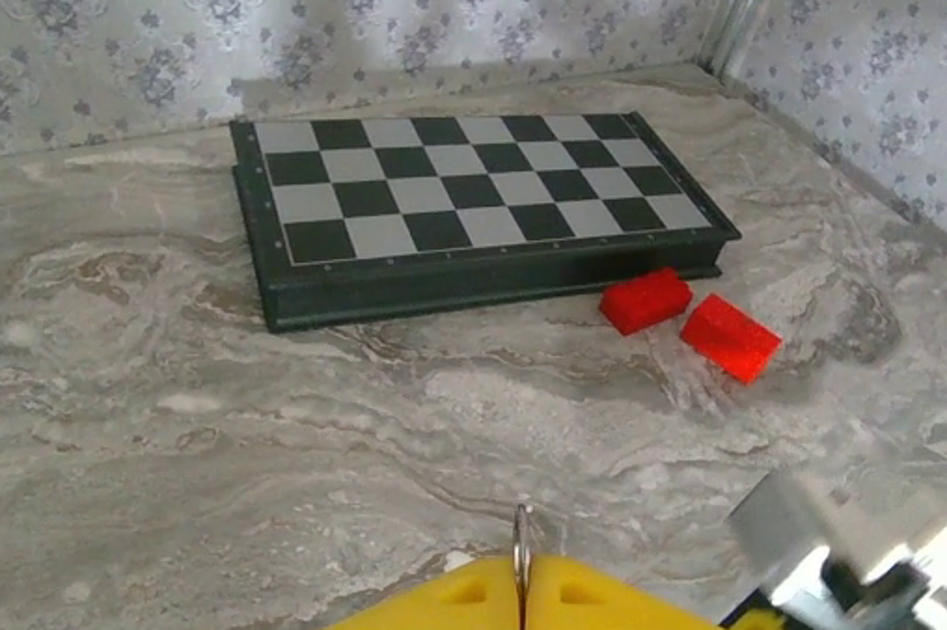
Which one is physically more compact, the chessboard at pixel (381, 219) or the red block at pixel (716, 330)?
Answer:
the red block
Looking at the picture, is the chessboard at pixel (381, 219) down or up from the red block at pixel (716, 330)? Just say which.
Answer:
up
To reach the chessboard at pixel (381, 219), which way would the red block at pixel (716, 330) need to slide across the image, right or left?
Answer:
left
